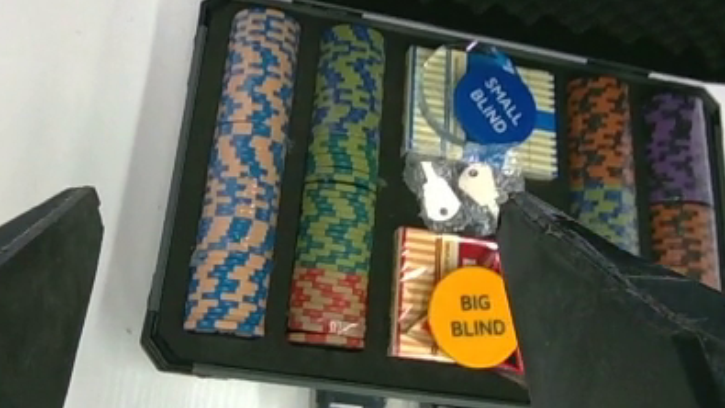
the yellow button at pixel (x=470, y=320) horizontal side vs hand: right
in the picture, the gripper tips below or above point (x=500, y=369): above
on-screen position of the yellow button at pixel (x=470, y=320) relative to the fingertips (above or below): below
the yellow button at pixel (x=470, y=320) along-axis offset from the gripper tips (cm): 7.0
